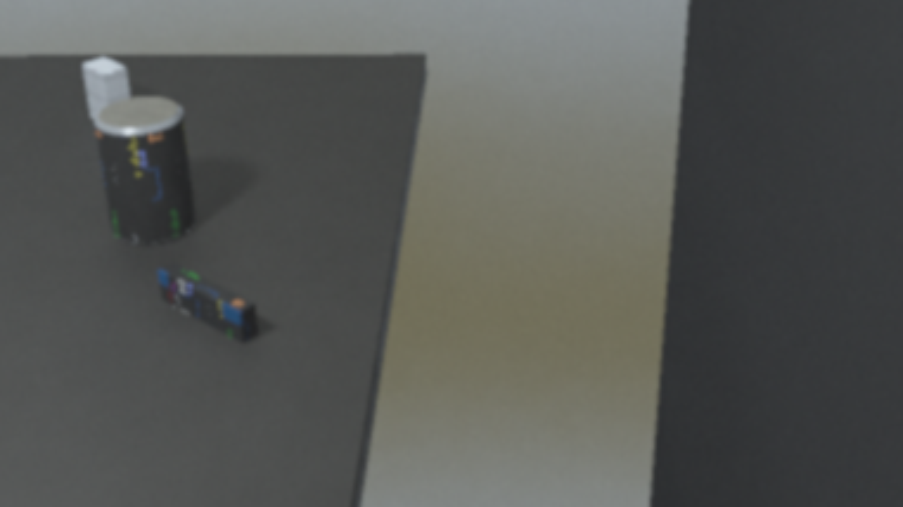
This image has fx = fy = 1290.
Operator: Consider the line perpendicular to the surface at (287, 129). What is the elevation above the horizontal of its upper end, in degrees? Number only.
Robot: 90
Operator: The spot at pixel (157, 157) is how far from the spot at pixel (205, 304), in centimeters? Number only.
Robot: 15
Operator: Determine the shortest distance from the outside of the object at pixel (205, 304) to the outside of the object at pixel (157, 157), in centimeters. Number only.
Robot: 8
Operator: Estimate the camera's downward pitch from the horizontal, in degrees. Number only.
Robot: 30
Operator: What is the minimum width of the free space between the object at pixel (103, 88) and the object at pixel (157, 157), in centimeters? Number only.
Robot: 19
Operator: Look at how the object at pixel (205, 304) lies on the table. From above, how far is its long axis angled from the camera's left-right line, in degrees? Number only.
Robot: 41
